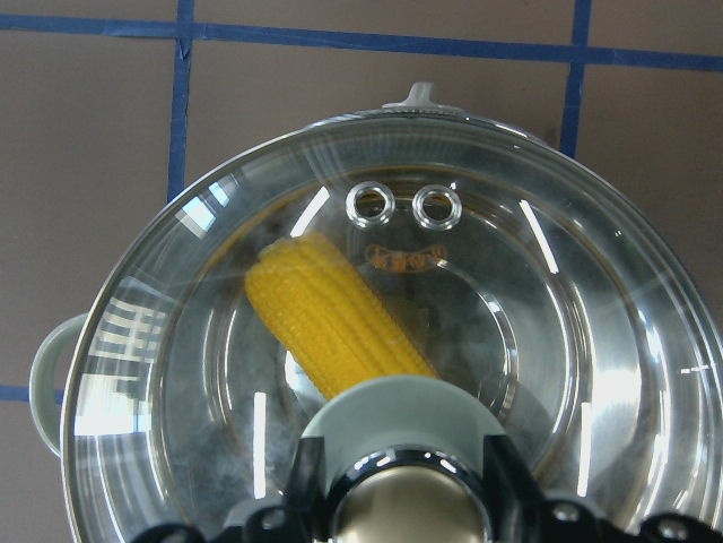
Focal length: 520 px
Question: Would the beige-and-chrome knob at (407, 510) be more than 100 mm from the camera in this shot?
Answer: yes

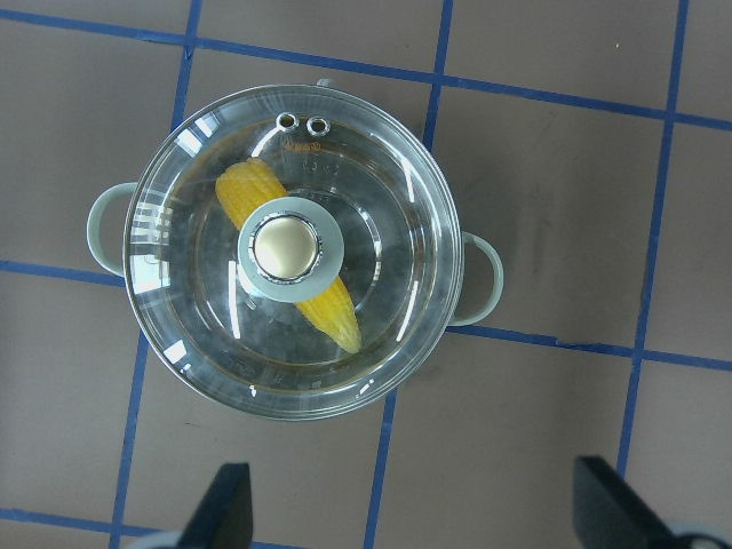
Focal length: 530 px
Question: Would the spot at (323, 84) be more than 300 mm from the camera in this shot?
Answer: yes

